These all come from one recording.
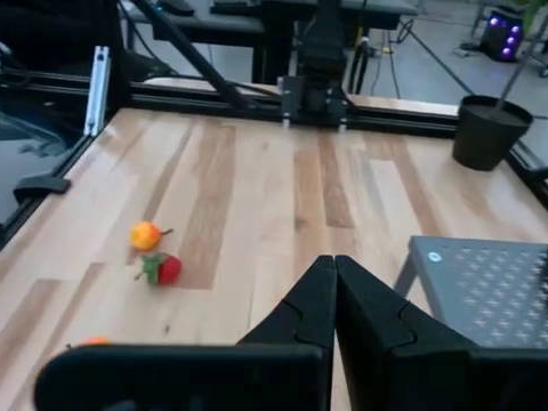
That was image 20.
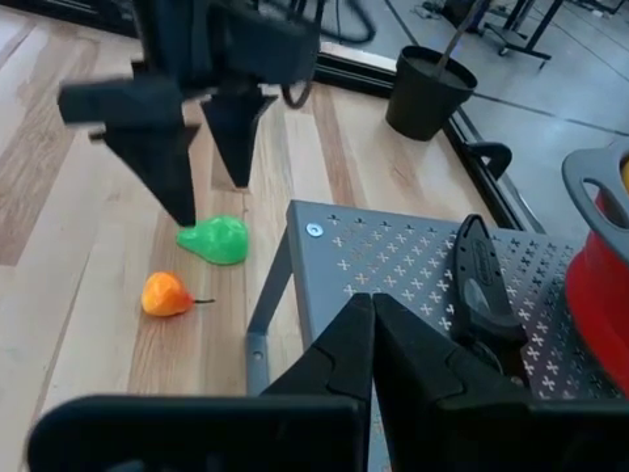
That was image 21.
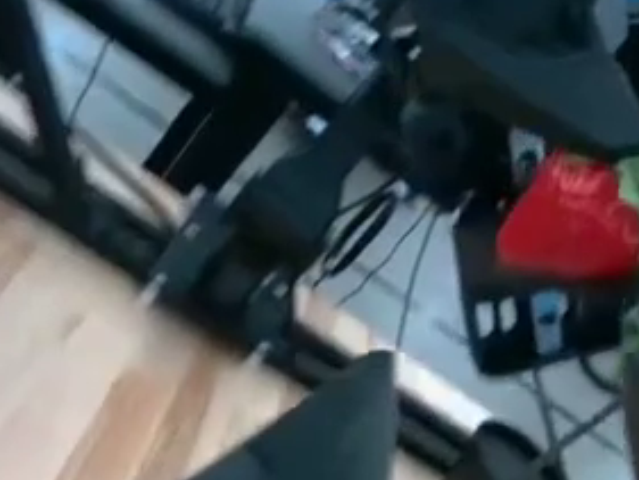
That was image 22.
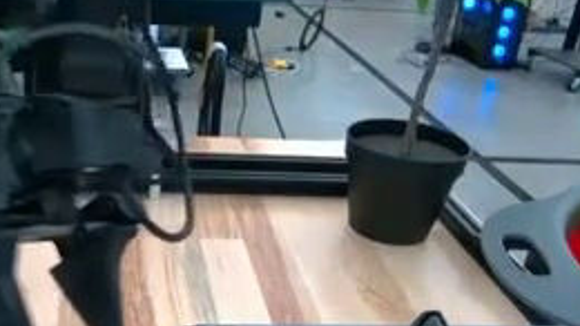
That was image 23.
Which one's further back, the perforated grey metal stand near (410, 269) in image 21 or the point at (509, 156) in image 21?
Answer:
The point at (509, 156) in image 21 is more distant.
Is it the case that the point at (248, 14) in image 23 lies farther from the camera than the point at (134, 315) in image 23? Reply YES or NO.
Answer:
YES
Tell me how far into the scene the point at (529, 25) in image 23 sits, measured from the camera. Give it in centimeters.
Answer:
The depth is 544 cm.
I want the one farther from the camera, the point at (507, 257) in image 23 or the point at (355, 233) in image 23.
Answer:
Probably the point at (355, 233) in image 23.
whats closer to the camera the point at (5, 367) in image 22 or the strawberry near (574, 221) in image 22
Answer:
The nearer one is the strawberry near (574, 221) in image 22.
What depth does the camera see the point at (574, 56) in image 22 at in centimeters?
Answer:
Roughly 17 cm from the viewpoint.
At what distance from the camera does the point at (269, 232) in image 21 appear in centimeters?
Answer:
41 cm or so.
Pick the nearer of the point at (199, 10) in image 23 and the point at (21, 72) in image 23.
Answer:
That would be the point at (21, 72) in image 23.
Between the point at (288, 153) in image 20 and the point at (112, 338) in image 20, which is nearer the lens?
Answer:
That would be the point at (112, 338) in image 20.
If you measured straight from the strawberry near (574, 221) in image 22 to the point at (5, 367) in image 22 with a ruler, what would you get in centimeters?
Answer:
Close to 46 cm.
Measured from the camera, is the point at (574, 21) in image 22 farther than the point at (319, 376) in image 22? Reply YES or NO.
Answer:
NO
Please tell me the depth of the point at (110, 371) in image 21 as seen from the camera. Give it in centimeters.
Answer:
Estimated at 28 cm.
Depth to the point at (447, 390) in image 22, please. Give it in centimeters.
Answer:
The point at (447, 390) in image 22 sits about 85 cm away.
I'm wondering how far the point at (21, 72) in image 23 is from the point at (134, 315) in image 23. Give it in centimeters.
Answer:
I get 25 cm.
